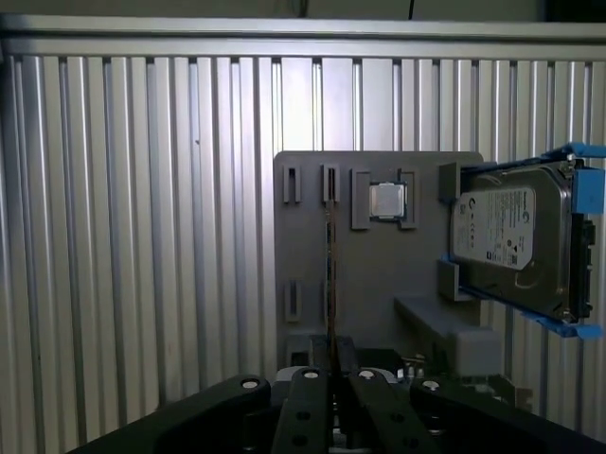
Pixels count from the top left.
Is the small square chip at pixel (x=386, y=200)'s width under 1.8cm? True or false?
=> false
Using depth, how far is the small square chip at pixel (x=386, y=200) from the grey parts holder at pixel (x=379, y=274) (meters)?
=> Somewhere around 0.073m.
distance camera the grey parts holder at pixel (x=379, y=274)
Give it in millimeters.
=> 366mm or so.
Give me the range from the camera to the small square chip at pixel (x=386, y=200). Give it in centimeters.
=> Estimated at 35.4cm.
